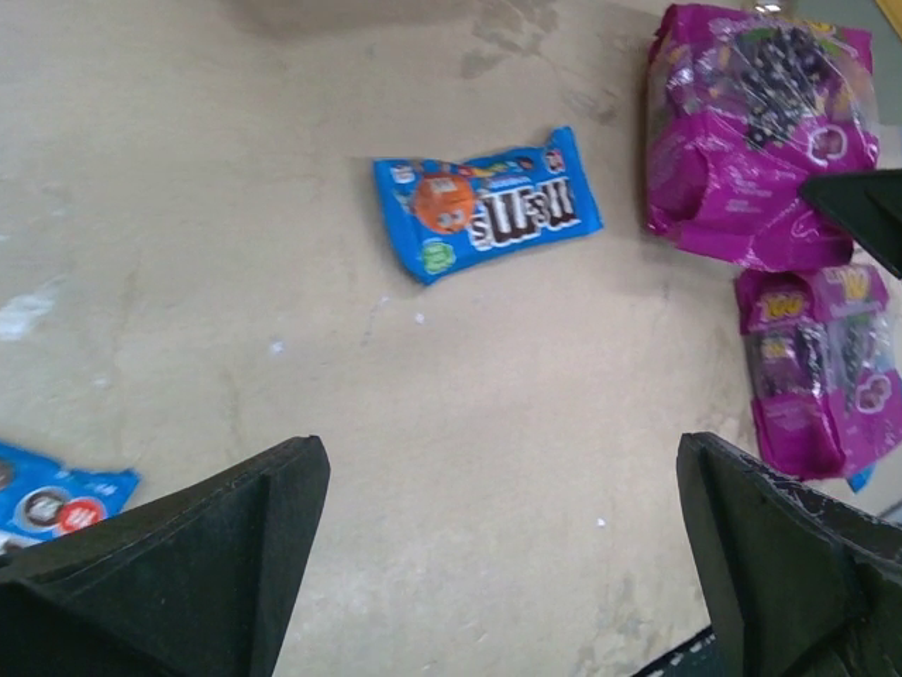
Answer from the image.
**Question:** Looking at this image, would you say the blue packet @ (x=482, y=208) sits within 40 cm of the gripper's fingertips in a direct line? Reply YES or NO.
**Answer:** YES

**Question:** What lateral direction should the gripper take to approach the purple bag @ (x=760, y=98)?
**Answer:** Right

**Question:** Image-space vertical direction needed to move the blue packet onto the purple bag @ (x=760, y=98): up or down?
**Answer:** Up

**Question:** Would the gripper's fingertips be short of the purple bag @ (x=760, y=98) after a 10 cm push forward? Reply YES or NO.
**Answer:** YES

